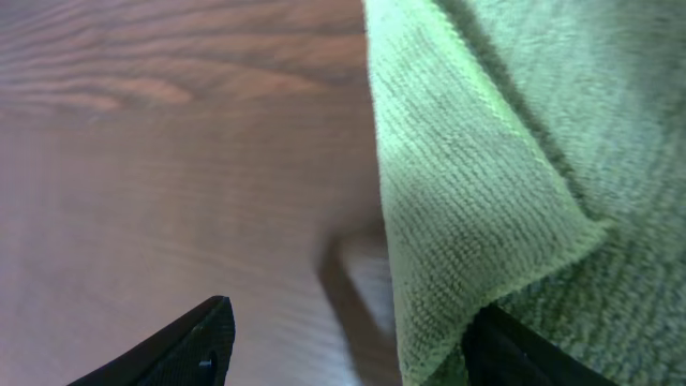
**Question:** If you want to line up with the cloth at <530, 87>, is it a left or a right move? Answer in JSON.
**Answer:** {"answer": "right"}

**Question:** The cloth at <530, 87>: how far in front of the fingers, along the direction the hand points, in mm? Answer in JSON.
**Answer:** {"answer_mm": 30}

